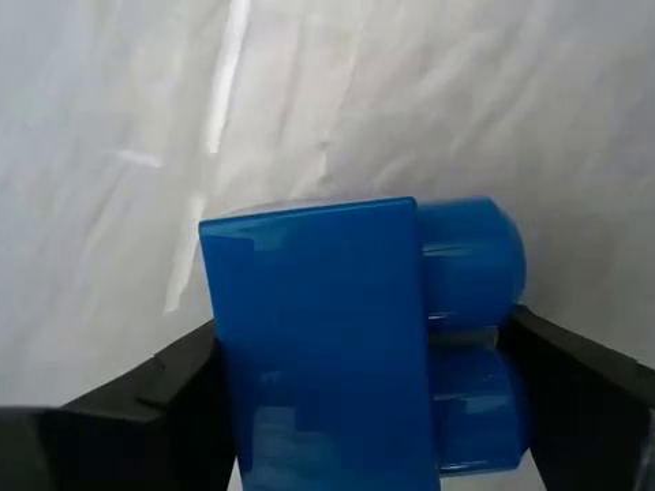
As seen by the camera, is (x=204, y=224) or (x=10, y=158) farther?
(x=10, y=158)

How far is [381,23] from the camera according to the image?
0.10 metres

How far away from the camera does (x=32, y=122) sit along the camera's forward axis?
0.11 meters

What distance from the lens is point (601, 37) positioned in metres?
0.10

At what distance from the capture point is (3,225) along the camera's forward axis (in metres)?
0.12

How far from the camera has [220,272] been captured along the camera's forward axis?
3.17 inches

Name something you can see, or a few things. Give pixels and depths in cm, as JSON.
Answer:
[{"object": "blue brick", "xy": [347, 343], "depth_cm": 8.1}]

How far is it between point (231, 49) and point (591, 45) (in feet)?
0.27

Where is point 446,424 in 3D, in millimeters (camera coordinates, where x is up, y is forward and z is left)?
(-34, 84, -23)

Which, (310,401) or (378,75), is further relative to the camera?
(378,75)

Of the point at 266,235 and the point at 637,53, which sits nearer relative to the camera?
the point at 266,235

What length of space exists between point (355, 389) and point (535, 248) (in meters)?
0.06

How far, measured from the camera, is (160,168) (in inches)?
4.41

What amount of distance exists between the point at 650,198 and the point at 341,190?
7.4cm

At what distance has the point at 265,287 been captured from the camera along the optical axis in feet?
0.26

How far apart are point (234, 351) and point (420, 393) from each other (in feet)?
0.12

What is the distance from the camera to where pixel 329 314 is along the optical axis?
81mm

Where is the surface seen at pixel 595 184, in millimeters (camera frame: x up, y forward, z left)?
(14, 106, -64)
